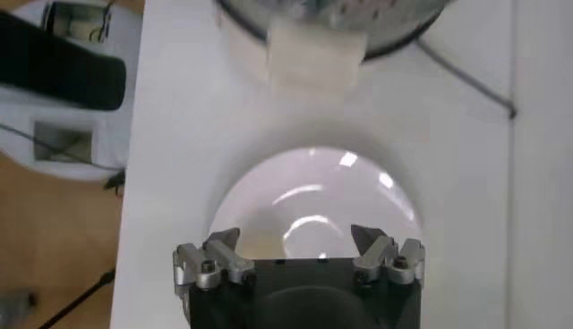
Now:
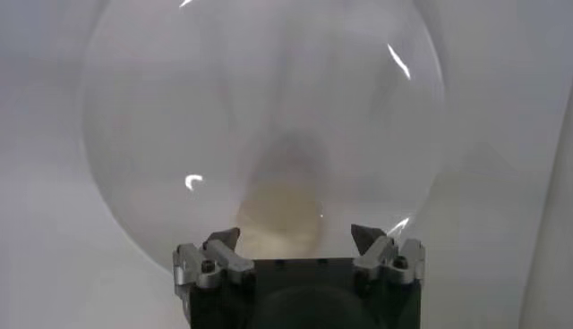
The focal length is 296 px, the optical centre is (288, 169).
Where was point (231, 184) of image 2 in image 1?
hidden
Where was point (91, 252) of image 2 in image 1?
out of view
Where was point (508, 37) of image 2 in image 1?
[460, 196]
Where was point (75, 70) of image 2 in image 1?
[198, 231]
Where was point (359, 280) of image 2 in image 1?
on the gripper
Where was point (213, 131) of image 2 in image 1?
hidden
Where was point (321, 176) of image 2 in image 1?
hidden
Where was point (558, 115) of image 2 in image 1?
[503, 243]
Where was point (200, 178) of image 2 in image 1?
hidden
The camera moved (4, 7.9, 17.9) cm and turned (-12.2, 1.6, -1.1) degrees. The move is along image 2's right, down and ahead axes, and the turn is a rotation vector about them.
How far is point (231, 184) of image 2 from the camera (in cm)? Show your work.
Same point in image 1: hidden, so can't triangulate
Depth by eye ≈ 27.8 cm
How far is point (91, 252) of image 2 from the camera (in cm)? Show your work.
Same point in image 1: out of view, so can't triangulate
Depth by eye ≈ 27.2 cm
